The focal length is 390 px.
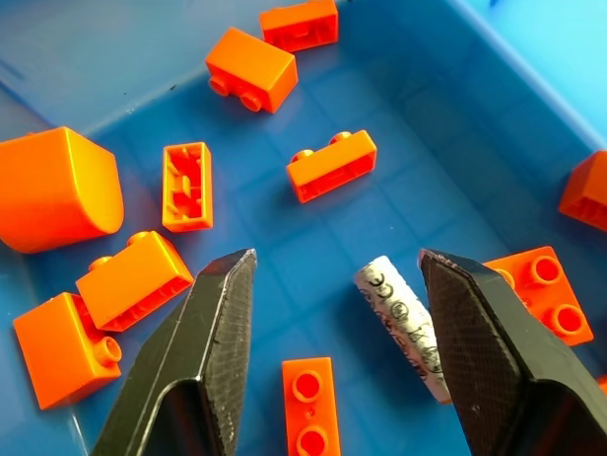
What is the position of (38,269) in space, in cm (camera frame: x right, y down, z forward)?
(-10.4, 1.7, 15.1)

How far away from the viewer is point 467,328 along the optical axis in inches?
3.00

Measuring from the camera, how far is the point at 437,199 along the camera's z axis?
15.8 centimetres

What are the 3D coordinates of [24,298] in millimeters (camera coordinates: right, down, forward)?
(-102, 26, 140)

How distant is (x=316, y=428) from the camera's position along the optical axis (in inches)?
4.71

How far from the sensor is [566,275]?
142mm

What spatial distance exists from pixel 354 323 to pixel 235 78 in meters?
0.110

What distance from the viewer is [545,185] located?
0.497ft

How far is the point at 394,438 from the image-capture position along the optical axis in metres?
0.129

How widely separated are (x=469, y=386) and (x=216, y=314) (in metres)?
0.051

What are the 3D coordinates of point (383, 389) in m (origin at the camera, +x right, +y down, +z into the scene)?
(0.028, 0.056, 0.135)

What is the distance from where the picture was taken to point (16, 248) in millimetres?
136

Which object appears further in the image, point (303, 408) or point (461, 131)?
point (461, 131)

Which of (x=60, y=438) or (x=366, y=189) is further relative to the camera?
(x=366, y=189)

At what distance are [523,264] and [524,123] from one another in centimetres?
6.2

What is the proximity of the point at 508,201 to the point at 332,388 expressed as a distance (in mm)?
99

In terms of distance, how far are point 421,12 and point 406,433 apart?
172mm

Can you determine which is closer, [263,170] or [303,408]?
[303,408]

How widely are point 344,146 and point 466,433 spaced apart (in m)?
0.103

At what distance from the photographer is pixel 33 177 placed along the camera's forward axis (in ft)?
0.422

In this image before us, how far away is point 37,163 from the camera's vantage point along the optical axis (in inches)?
5.08
